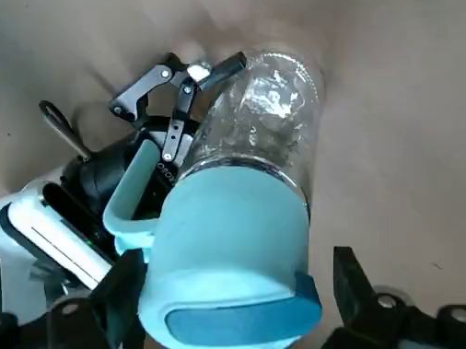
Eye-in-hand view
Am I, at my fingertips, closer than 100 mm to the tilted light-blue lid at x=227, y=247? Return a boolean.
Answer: true
